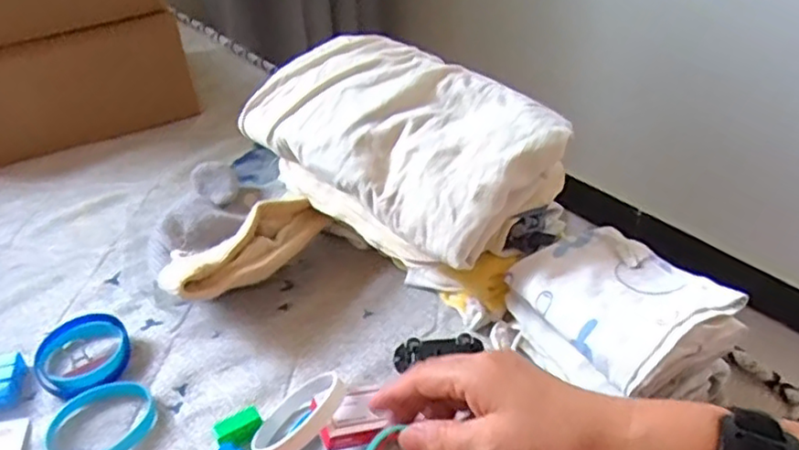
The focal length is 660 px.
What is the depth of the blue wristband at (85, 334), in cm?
50.7
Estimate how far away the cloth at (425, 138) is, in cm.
53.8
